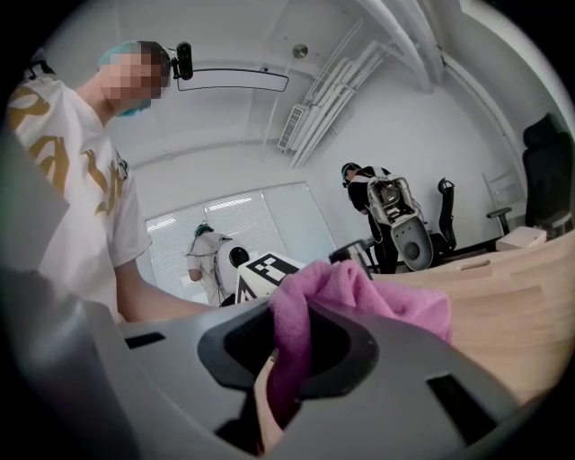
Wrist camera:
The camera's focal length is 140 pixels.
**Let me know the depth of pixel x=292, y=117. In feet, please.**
6.0

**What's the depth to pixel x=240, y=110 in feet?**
5.8

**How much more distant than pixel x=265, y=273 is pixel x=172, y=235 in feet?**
5.6

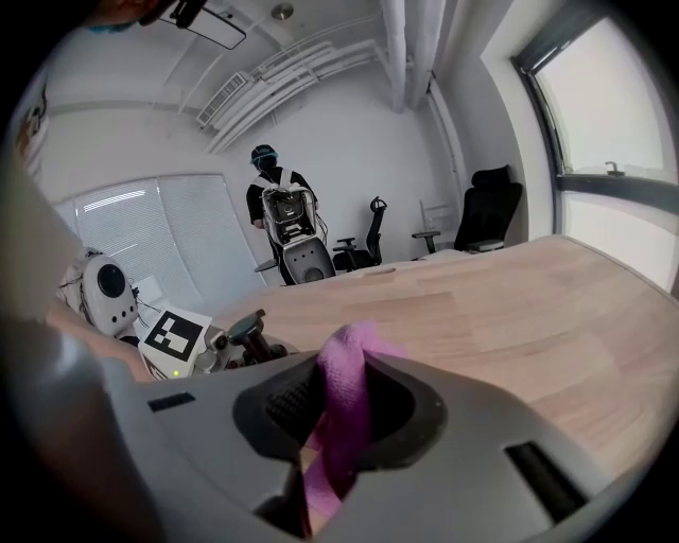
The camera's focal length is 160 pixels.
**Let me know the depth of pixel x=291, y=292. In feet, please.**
1.9

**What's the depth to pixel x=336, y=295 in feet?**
1.5

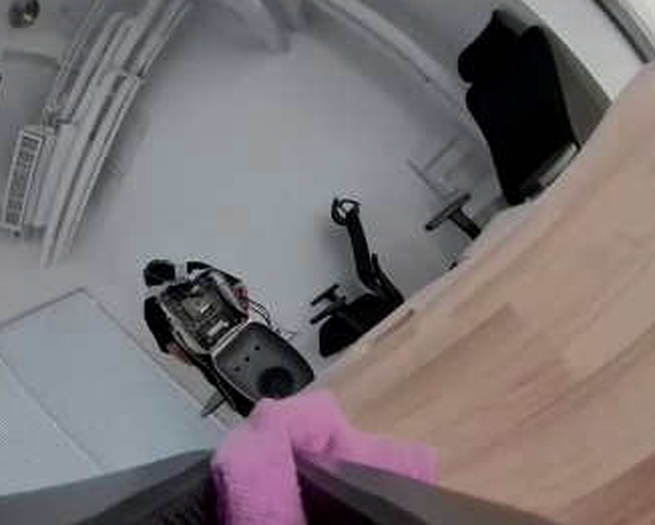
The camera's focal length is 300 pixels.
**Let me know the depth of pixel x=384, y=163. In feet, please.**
6.6

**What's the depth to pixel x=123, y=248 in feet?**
8.2

